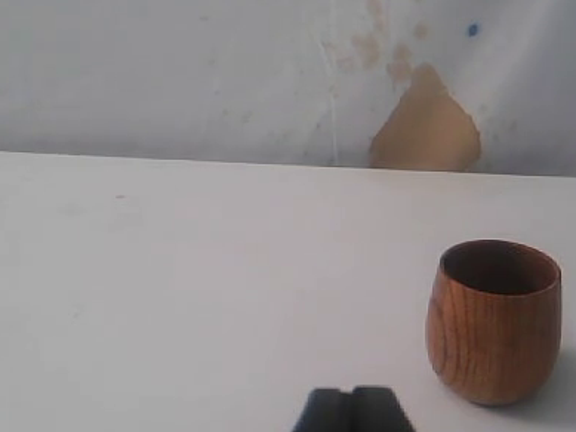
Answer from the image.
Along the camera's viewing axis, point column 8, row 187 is 28 inches out.
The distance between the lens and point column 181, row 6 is 29 inches.
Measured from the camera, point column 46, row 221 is 25 inches away.
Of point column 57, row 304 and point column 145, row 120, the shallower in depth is point column 57, row 304.
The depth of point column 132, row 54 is 30 inches.
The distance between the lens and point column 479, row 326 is 15 inches.
